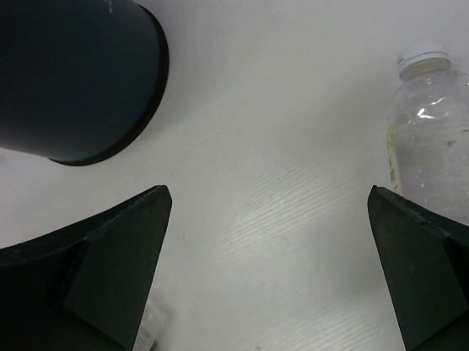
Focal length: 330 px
(1) Is the gripper going to be short of the white cap @ column 423, row 56 even after moving 70 mm in the direction it points? Answer yes or no.
Solution: Yes.
(2) Which way to the white cap @ column 423, row 56 from the tool tip, left or right? Tell me briefly.
Solution: Should be right.
